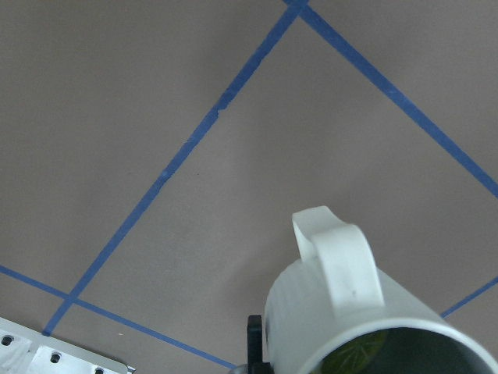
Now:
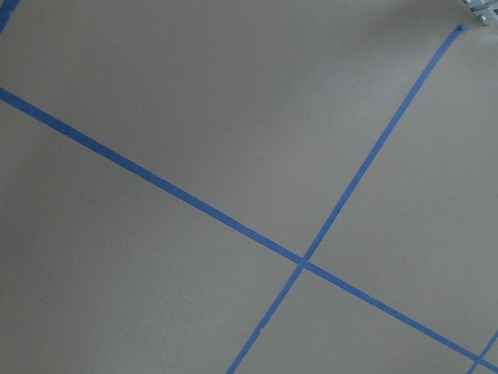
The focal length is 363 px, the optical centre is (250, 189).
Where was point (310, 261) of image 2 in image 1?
[310, 1]
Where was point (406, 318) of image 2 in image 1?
[457, 147]
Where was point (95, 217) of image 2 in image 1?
out of view
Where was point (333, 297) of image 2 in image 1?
[342, 82]
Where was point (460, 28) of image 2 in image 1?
out of view
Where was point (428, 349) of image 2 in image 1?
[478, 205]
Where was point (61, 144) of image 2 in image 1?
out of view
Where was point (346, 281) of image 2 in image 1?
[370, 57]
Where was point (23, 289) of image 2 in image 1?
out of view
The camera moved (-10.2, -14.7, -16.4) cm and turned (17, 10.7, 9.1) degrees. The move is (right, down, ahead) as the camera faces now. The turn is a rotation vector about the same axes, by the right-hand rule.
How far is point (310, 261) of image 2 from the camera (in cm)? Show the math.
Same point in image 1: (310, 1)
Lens distortion: small
With the camera's turn undone = (310, 1) rotated by (-17, -10.7, -9.1) degrees = (220, 122)
Shift in y = 122 - 261 = -139 px
Pixels from centre = 122 - 189 = -67 px
Depth = (focal length * move down - pixels from centre * move ahead) / shift = (363 * (-14.7) - (-67) * (-16.4)) / (-139) = (-5336.1 - 1098.8) / (-139) = -6434.9 / (-139) = 46.3 cm
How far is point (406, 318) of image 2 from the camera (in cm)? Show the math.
Same point in image 1: (457, 147)
Lens distortion: small
With the camera's turn undone = (457, 147) rotated by (-17, -10.7, -9.1) degrees = (375, 230)
Shift in y = 230 - 318 = -88 px
Pixels from centre = 230 - 189 = 41 px
Depth = (focal length * move down - pixels from centre * move ahead) / shift = (363 * (-14.7) - 41 * (-16.4)) / (-88) = (-5336.1 - (-672.4)) / (-88) = -4663.7 / (-88) = 53.0 cm
